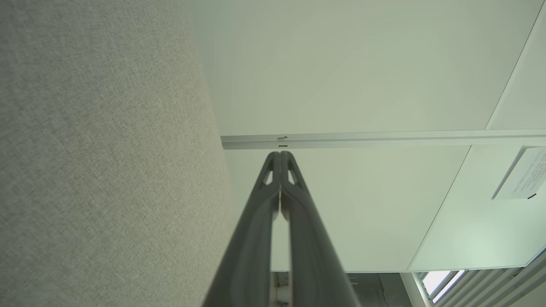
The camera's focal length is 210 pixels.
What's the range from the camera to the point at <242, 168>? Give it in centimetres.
91.3 centimetres
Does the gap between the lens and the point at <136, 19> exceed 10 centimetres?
Yes
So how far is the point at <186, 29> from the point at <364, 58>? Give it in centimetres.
53.4 centimetres
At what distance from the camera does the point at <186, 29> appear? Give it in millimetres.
304 millimetres
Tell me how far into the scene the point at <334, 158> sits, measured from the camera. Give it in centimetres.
86.1 centimetres
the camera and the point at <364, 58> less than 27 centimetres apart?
No
